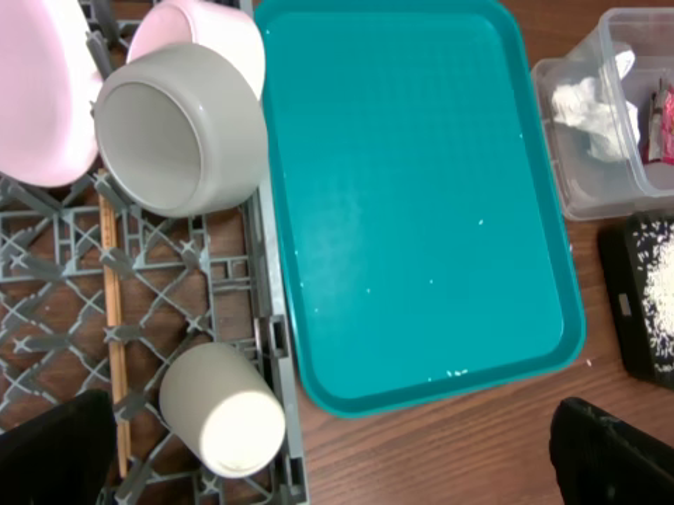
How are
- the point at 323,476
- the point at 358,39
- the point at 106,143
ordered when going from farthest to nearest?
the point at 358,39, the point at 323,476, the point at 106,143

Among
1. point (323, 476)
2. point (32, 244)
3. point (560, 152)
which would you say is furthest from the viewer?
point (560, 152)

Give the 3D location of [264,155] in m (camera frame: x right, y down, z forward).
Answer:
(-0.049, -0.066, 0.308)

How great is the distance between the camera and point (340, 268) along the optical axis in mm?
431

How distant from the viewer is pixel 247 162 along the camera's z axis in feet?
0.976

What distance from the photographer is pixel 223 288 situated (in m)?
0.391

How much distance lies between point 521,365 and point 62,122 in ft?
1.506

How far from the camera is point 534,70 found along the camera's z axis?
511mm

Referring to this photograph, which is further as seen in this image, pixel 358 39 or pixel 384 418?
pixel 358 39

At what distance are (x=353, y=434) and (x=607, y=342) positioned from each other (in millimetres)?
297

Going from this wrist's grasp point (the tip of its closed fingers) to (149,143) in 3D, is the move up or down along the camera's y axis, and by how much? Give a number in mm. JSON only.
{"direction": "up", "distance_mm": 102}

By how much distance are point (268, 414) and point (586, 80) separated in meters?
0.451

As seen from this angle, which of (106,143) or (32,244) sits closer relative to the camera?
(106,143)

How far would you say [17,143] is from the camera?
0.290 m

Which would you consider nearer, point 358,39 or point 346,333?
point 346,333

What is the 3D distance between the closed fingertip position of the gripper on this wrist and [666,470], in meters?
0.057

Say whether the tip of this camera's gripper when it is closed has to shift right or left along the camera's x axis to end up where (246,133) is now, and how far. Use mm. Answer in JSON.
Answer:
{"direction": "left", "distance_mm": 56}

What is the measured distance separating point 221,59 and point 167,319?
21.4 cm

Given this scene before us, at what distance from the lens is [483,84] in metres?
0.504

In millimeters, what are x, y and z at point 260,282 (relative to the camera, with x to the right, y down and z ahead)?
(-58, 23, 348)

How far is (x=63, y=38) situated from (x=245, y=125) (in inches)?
6.92

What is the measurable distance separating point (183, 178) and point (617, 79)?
394mm

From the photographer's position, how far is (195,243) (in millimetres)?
394

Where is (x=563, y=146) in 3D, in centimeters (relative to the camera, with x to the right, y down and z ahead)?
(25.4, -11.9, 51.0)

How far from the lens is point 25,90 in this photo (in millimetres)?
308

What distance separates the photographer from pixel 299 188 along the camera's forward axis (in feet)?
1.423

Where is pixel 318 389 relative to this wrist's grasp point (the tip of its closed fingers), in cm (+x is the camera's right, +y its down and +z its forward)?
(-1.6, 8.7, 30.8)
